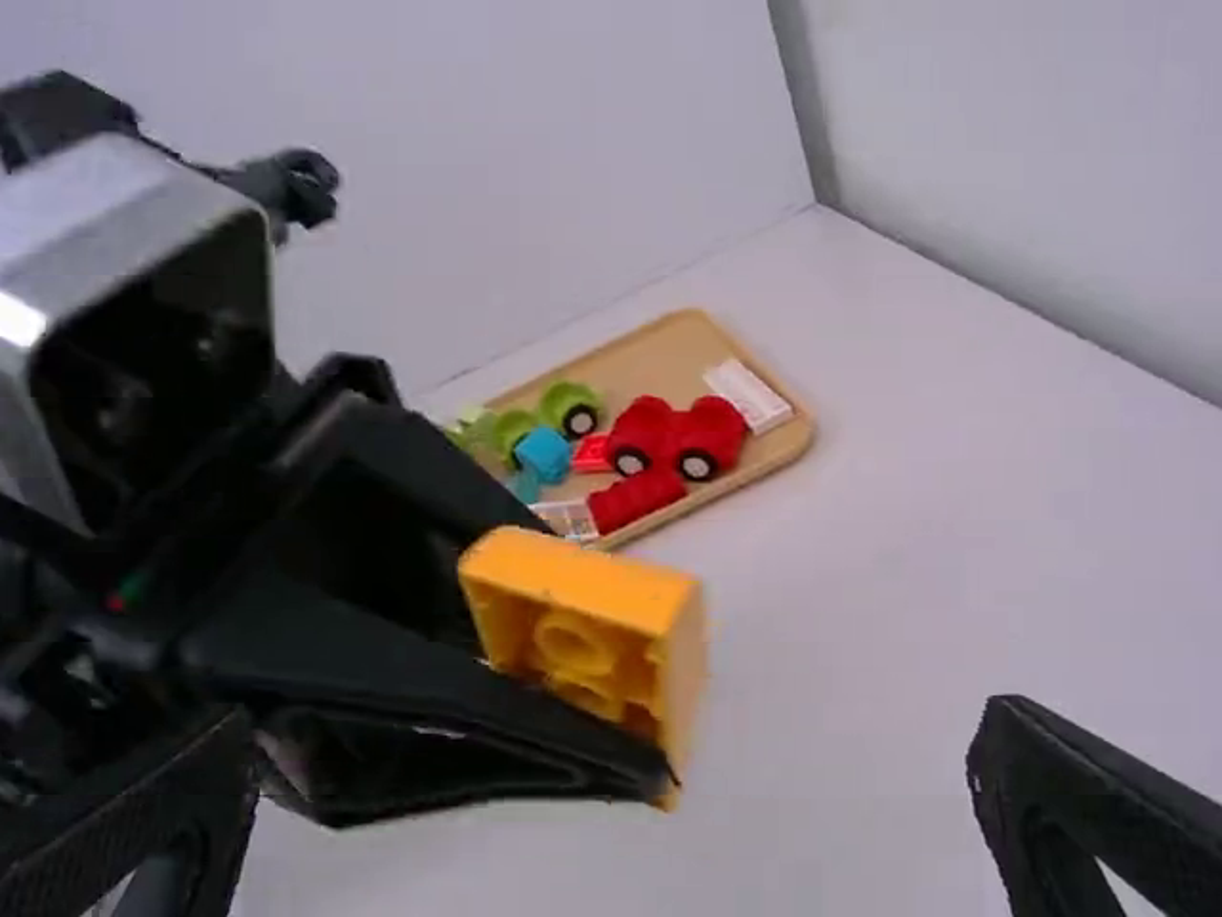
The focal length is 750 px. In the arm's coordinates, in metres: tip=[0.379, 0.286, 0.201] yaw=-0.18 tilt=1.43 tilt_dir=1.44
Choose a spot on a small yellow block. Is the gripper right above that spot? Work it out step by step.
Small yellow block: at (604, 629)
Spot straight below the gripper: below the image
Gap right in the image ≈ 0.000 m
Gap up in the image ≈ 0.017 m
Image right, in the arm's axes = (cos(yaw), sin(yaw)) = (cos(-0.18), sin(-0.18)) = (0.984, -0.179)
Image up, in the arm's axes = (-sin(yaw), cos(yaw)) = (0.179, 0.984)
Move = gap right × image right + gap up × image up = 0.000 × (0.984, -0.179) + 0.017 × (0.179, 0.984) = (0.003, 0.017) m
Target = tip + move = (0.379, 0.286) + (0.003, 0.017) = (0.382, 0.303) m
Distance to move = √(0.003² + 0.017²) = 0.017 m
Lined up (within 0.02 m)? 0.017 < 0.02, so yes
